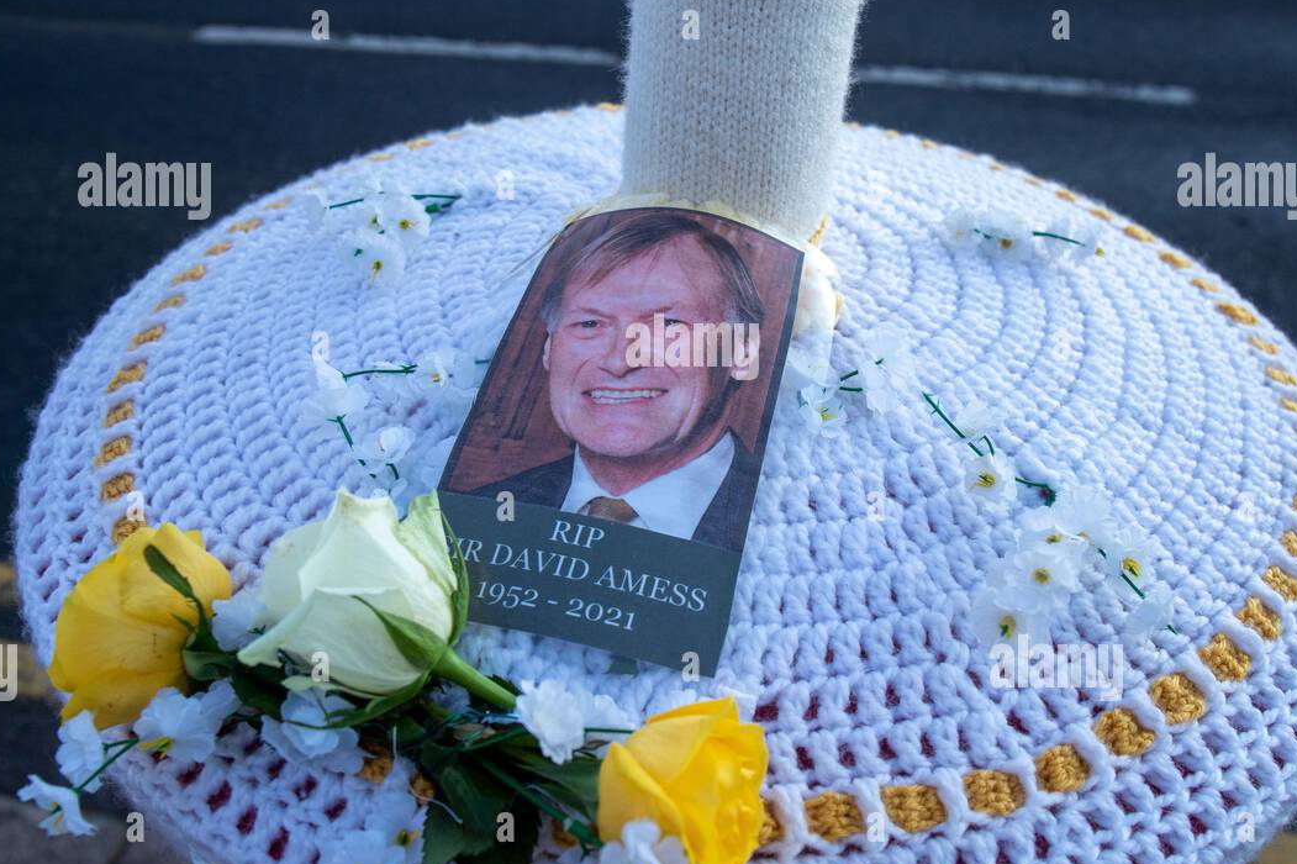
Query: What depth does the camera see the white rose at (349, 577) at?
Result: Approximately 639 millimeters.
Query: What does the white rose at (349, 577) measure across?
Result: That'd be about 74 millimeters.
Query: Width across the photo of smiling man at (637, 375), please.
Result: My estimate is 102 millimeters.
